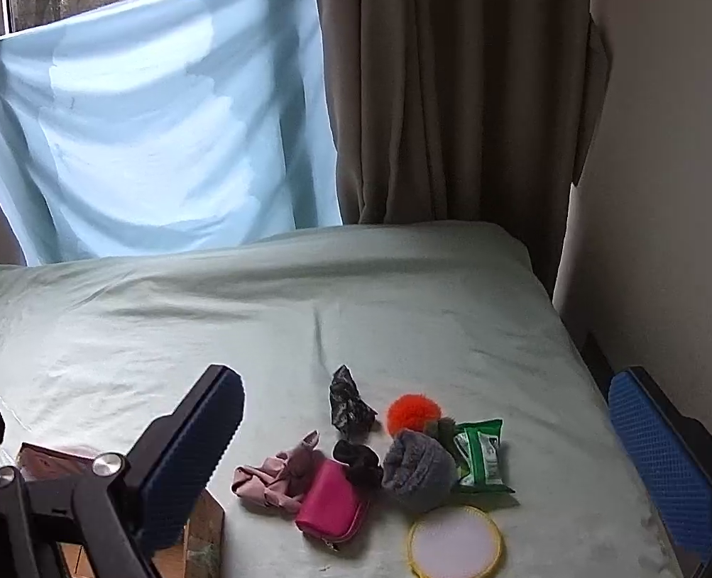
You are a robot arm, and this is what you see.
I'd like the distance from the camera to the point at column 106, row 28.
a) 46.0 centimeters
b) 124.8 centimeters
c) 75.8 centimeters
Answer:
c) 75.8 centimeters
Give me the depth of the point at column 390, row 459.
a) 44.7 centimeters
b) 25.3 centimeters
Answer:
a) 44.7 centimeters
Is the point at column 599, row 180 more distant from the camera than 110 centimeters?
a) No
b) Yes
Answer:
a) No
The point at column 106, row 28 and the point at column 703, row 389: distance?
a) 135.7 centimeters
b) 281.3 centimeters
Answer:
a) 135.7 centimeters
